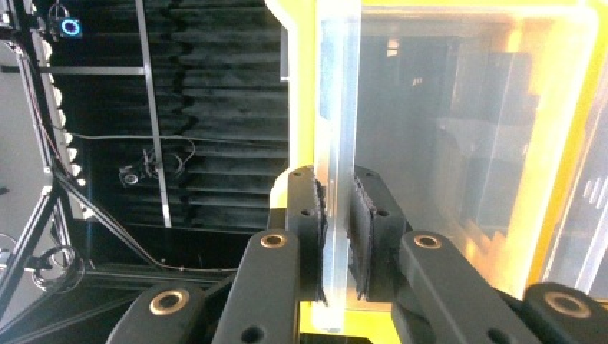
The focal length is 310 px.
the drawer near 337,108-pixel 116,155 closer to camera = The drawer near 337,108.
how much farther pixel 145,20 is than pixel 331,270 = 1.73 meters.
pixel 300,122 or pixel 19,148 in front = Pixel 300,122.
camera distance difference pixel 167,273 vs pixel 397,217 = 1.24 meters.
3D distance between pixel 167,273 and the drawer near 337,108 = 1.45 meters.
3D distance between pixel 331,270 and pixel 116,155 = 2.32 meters.
